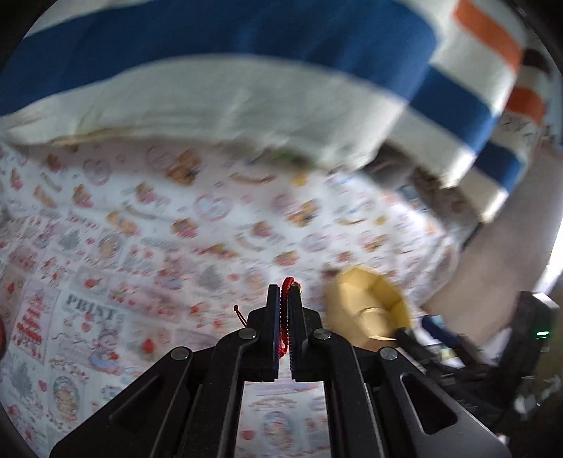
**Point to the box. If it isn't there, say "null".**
366,314

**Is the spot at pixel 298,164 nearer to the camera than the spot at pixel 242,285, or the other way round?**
The spot at pixel 298,164.

